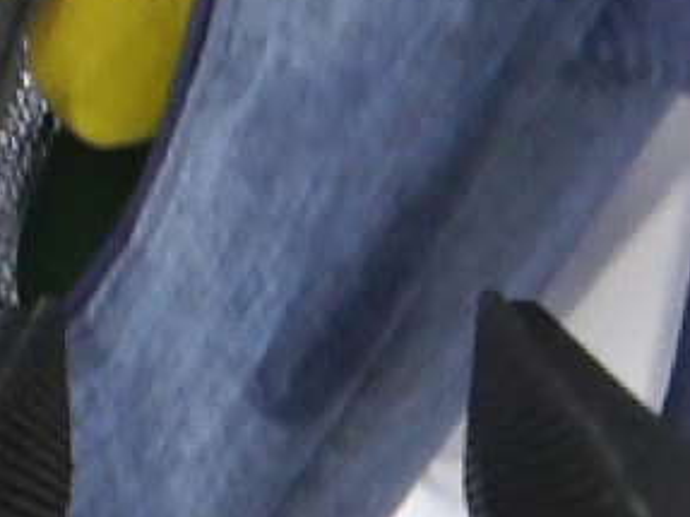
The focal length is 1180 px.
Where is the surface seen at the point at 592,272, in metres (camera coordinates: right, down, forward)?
(0.053, 0.003, 0.259)

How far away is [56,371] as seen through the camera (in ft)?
0.37

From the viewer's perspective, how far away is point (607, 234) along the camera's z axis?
0.26 meters

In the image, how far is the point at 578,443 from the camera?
3.61 inches

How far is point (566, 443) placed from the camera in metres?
0.09

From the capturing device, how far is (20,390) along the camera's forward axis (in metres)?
0.10

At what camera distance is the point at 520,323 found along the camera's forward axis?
11.1 cm

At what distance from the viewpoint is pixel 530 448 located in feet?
0.33

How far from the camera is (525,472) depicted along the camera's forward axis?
10.2 centimetres

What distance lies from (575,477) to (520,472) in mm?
14

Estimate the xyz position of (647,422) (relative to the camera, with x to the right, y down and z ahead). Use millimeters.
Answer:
(23, 12, 96)

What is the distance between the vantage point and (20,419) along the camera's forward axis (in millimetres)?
100

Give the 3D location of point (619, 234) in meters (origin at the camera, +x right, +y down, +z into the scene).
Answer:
(0.058, -0.005, 0.255)
